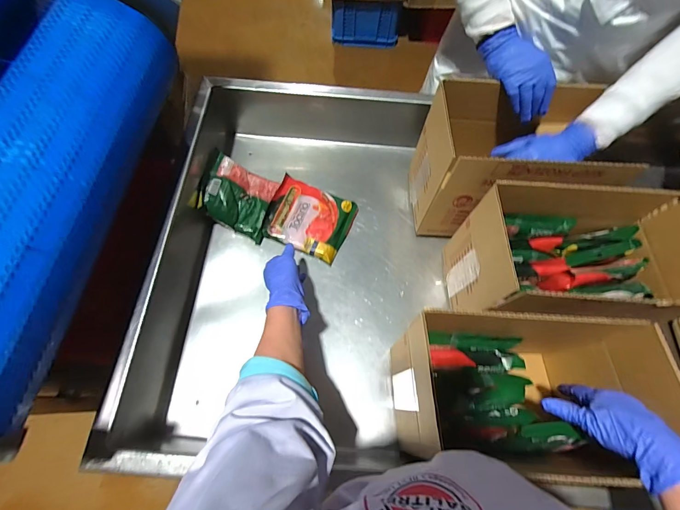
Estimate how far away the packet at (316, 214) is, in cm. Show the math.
Edges: (270, 201), (347, 237)
Physical size ≈ 16.9 cm
Size in the image = √((347 - 270)² + (237 - 201)²) = 85 px
Focal length ≈ 330 px
Distance from the camera = focal length × physical size / size in the image = 330 × 16.9 / 85 = 65.6 cm
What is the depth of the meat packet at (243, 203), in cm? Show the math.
Edges: (202, 178), (266, 213)
Physical size ≈ 14.3 cm
Size in the image = √((266 - 202)² + (213 - 178)²) = 73 px
Distance from the camera = focal length × physical size / size in the image = 330 × 14.3 / 73 = 64.6 cm
